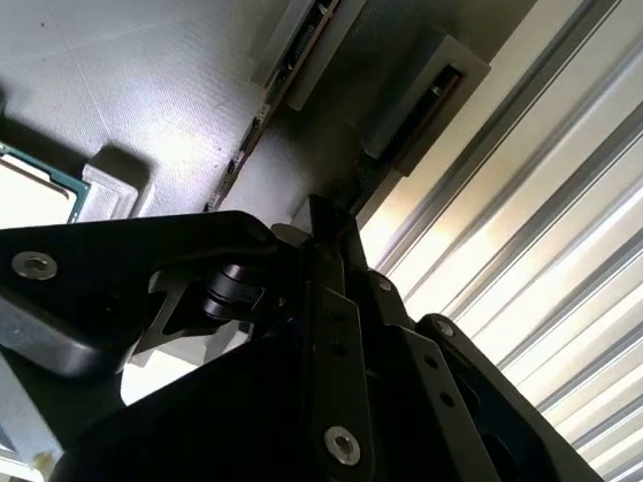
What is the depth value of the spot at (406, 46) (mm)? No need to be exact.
About 134 mm.

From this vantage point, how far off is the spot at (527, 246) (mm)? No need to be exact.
About 178 mm.

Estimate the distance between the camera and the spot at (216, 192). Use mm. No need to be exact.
About 148 mm.

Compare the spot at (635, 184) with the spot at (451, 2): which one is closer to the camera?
The spot at (451, 2).

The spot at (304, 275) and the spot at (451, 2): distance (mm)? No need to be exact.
About 88 mm.

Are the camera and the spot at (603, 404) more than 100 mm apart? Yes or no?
Yes.

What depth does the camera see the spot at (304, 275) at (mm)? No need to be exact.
About 108 mm.

